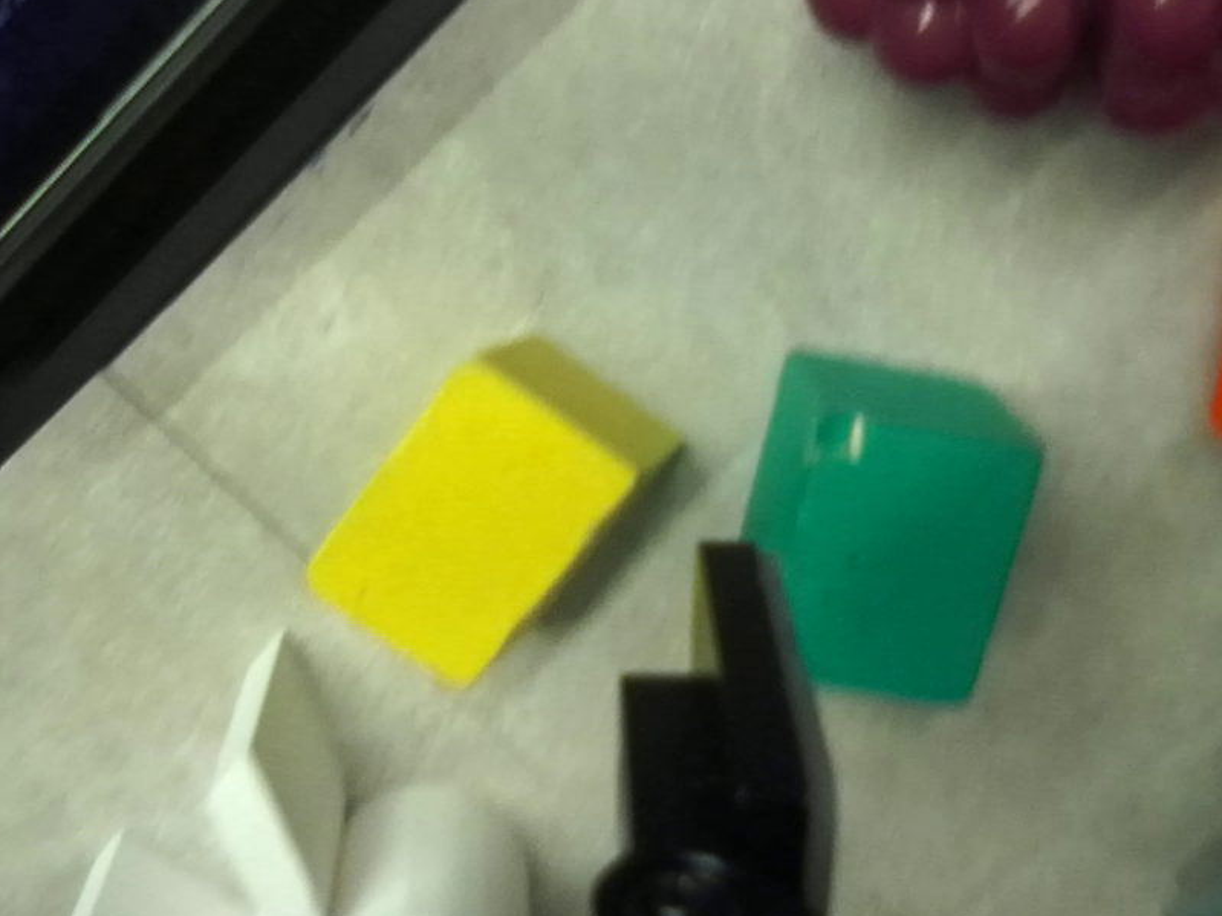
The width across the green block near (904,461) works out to 39 millimeters.
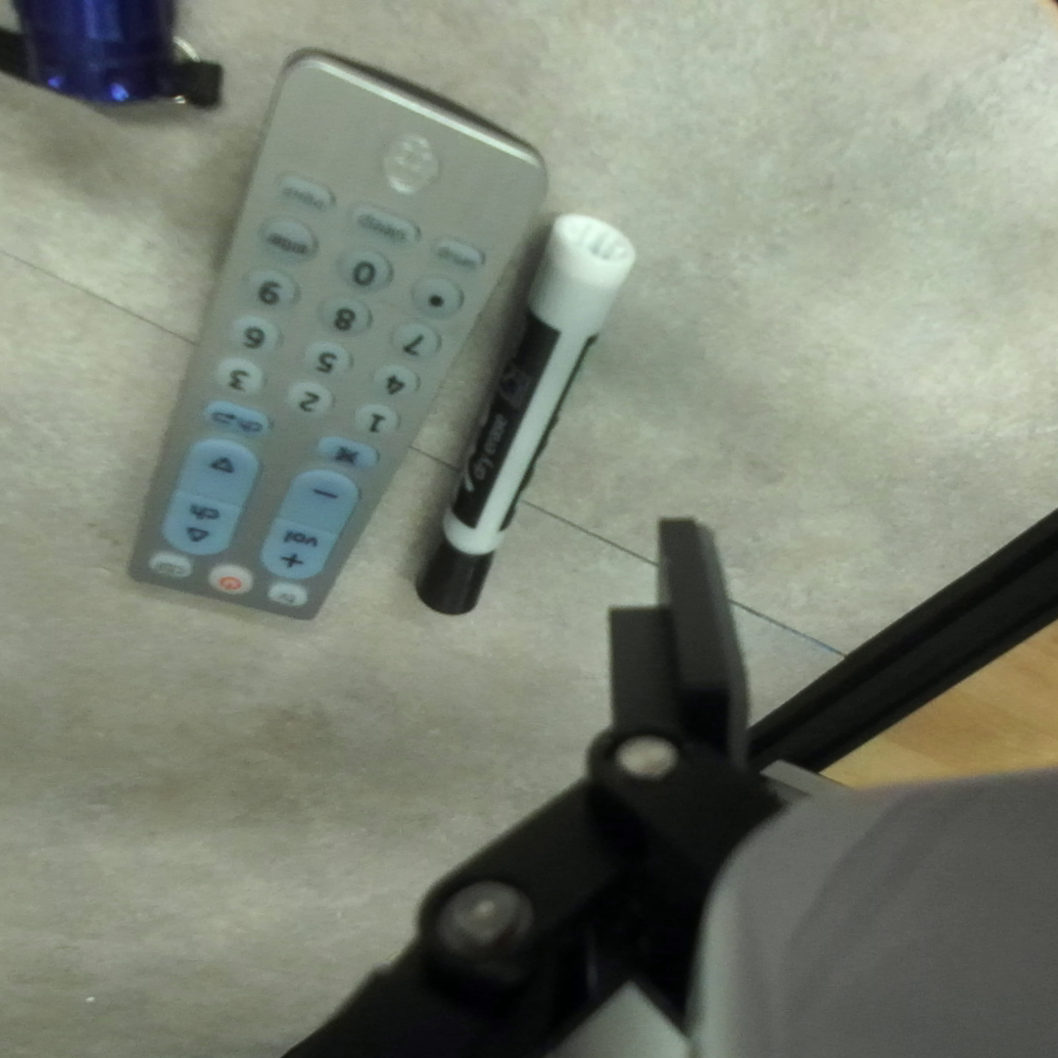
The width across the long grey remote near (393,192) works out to 47 millimeters.
